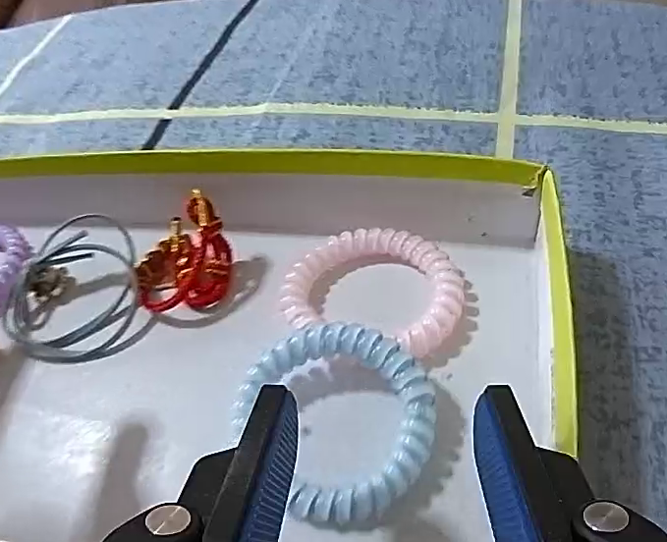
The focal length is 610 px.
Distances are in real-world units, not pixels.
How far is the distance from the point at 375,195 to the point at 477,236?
0.035 meters

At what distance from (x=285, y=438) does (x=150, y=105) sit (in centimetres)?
22.2

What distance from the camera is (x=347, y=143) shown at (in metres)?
0.237

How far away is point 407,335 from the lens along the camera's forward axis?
16.9cm

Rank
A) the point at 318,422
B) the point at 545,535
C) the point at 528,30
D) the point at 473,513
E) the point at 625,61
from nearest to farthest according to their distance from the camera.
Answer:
the point at 545,535 < the point at 473,513 < the point at 318,422 < the point at 625,61 < the point at 528,30

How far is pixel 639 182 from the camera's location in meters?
0.201

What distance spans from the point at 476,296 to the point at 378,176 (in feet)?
0.157

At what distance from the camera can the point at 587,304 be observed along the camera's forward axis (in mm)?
173

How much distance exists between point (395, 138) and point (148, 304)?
11.5 cm

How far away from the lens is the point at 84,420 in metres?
0.172

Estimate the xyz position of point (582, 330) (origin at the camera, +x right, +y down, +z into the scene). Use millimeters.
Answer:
(73, 18, 167)

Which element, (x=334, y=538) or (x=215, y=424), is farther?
(x=215, y=424)

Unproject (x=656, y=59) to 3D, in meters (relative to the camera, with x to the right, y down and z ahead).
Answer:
(0.153, -0.101, 0.246)

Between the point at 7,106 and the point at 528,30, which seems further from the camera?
the point at 7,106

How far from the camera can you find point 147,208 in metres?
0.216

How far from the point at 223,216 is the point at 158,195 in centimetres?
2.6

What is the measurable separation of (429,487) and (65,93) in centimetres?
28.7

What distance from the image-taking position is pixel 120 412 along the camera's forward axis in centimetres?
17.3

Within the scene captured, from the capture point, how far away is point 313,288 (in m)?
0.187

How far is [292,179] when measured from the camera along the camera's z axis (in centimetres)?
19.4

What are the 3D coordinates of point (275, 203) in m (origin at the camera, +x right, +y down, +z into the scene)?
(-0.020, -0.022, 0.202)

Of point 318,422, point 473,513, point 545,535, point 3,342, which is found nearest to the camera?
point 545,535

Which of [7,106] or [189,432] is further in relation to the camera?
[7,106]
